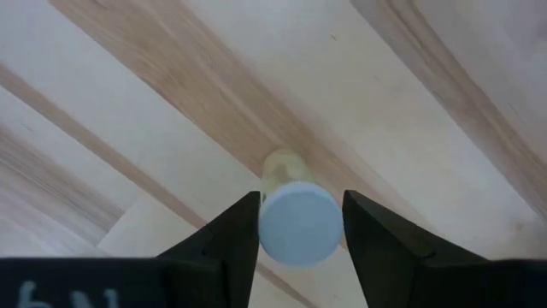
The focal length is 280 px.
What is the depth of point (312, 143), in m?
0.150
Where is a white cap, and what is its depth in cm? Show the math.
Pixel: (301, 225)
Edges: (300, 181), (300, 266)
Apparent size = 266 - 181 = 85 px
True size ≈ 2.6 cm
Depth = focal length * true size / apparent size = 280 * 2.6 / 85 = 8.6 cm
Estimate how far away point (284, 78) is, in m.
0.140
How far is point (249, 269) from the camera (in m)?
0.086
